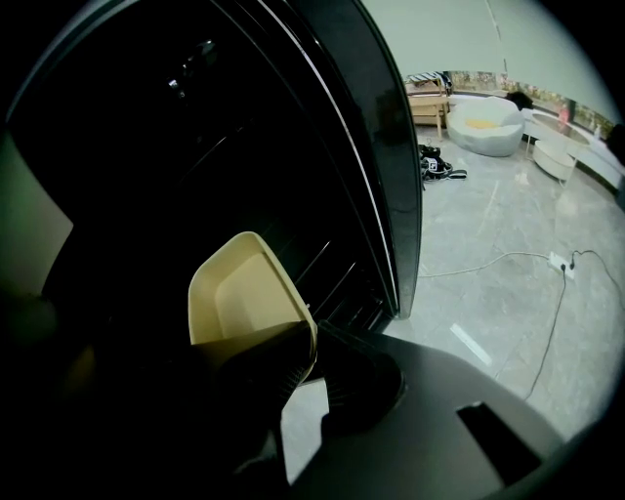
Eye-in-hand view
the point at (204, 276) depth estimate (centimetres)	15.9
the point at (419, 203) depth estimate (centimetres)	13.6
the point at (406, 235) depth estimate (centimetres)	17.0
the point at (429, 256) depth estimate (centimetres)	74.0
